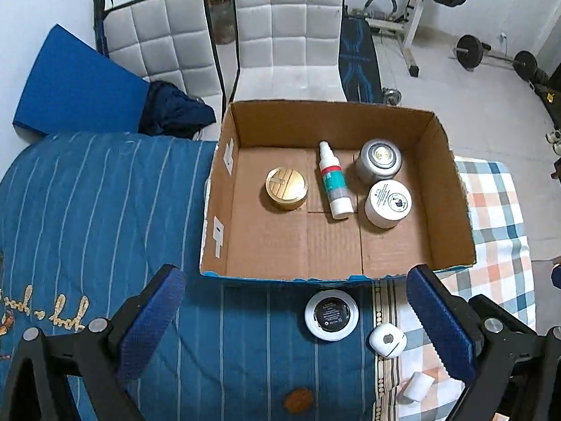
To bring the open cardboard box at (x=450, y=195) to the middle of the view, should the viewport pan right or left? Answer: right
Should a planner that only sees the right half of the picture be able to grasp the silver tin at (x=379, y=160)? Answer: yes
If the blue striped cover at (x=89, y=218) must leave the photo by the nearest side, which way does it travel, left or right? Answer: left
